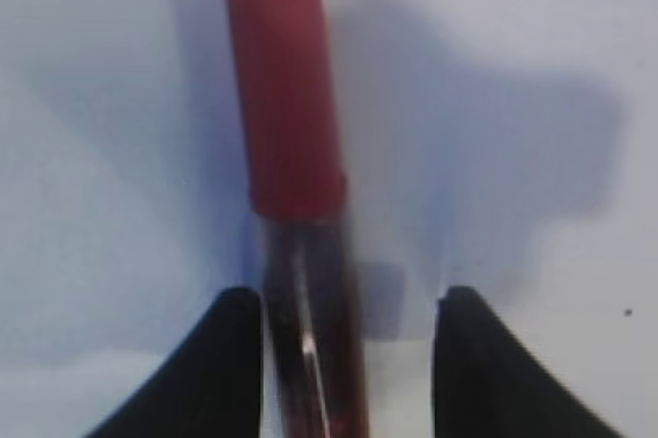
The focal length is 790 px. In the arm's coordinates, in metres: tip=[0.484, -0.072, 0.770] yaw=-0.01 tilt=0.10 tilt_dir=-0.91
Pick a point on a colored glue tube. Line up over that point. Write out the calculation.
Colored glue tube: at (304, 259)
Where the gripper would land: (350, 345)
Error right in the image ≈ -0.007 m
Error up in the image ≈ 0.017 m
Image right, in the arm's axes = (cos(yaw), sin(yaw)) = (cos(-0.01), sin(-0.01)) = (1.000, -0.010)
Image up, in the arm's axes = (-sin(yaw), cos(yaw)) = (0.010, 1.000)
Move = error right × image right + error up × image up = -0.007 × (1.000, -0.010) + 0.017 × (0.010, 1.000) = (-0.007, 0.017) m
New position = tip + move = (0.484, -0.072) + (-0.007, 0.017) = (0.477, -0.055) m
Length of the move = √((-0.007)² + 0.017²) = 0.018 m
Already lined up (within 0.02 m)? 0.018 < 0.02, so yes
